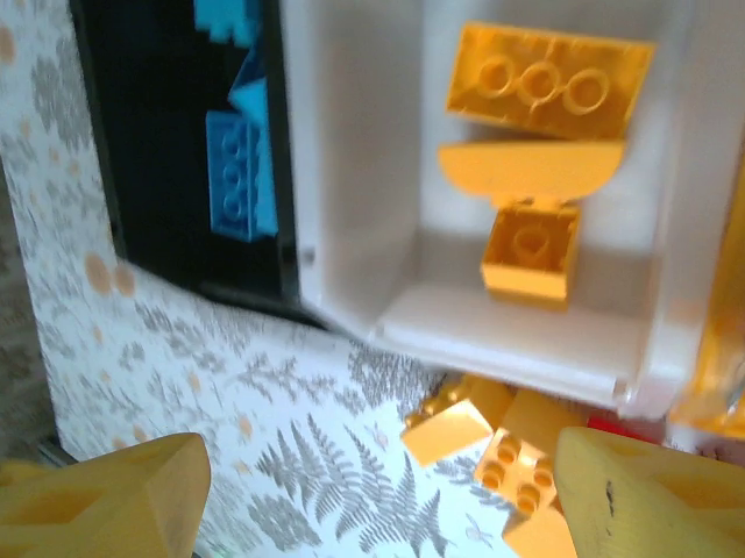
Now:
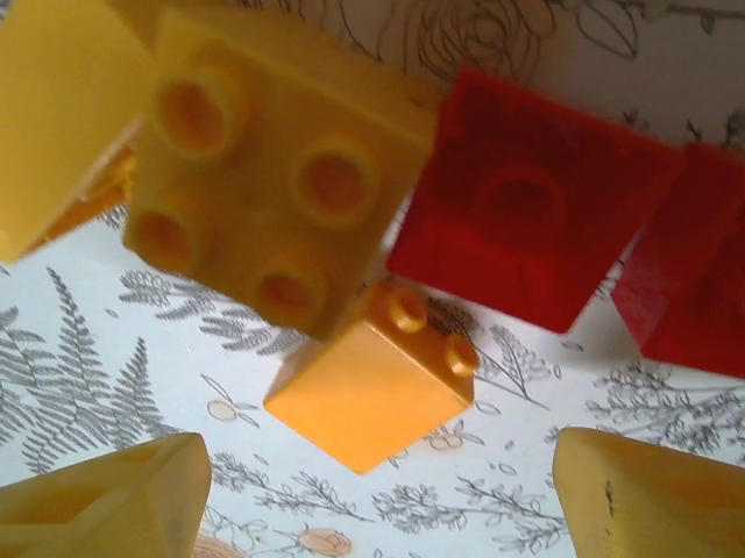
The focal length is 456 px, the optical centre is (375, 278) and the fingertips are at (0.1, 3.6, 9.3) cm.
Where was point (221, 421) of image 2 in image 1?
[471, 540]
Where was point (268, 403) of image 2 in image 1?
[504, 536]
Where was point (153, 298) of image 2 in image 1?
[449, 472]
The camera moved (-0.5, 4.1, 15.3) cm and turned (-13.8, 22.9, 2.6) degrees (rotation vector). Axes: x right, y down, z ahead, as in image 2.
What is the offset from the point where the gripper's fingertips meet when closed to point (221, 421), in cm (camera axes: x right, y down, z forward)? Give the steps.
Match in image 1: (471, 540)
Lens distortion: small
With the camera's turn undone = (471, 540) rotated by (13.8, -22.9, -2.6) degrees = (293, 407)
Shift in x = 293 - 221 = 72 px
Pixels from centre = 293 - 375 = -82 px
Depth = (focal length * move right - pixels from centre * move ahead) / shift = (456 * (-0.5) - (-82) * 15.3) / 72 = (-228 - (-1254.6)) / 72 = 1026.6 / 72 = 14.3 cm
Right of the camera = (x - centre x) * depth / focal length = (221 - 375) * 14.3 / 456 = -4.8 cm
Down from the camera = (y - centre y) * depth / focal length = (421 - 278) * 14.3 / 456 = 4.5 cm
Offset = (right, down, depth) - fingertips = (-4.8, 4.5, 14.3) - (0.1, 3.6, 9.3) = (-4.9, 0.9, 5.0) cm
Would the fingertips close on that exact spot? no
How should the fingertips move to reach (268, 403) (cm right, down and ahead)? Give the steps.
Match in image 1: (504, 536)
Lens distortion: small
With the camera's turn undone = (504, 536) rotated by (13.8, -22.9, -2.6) degrees = (322, 398)
Shift in x = 322 - 268 = 54 px
Pixels from centre = 322 - 375 = -53 px
Depth = (focal length * move right - pixels from centre * move ahead) / shift = (456 * (-0.5) - (-53) * 15.3) / 54 = (-228 - (-810.9)) / 54 = 582.9 / 54 = 10.8 cm
Right of the camera = (x - centre x) * depth / focal length = (268 - 375) * 10.8 / 456 = -2.5 cm
Down from the camera = (y - centre y) * depth / focal length = (403 - 278) * 10.8 / 456 = 3.0 cm
Offset = (right, down, depth) - fingertips = (-2.5, 3.0, 10.8) - (0.1, 3.6, 9.3) = (-2.6, -0.6, 1.5) cm
Would the fingertips close on that exact spot? no
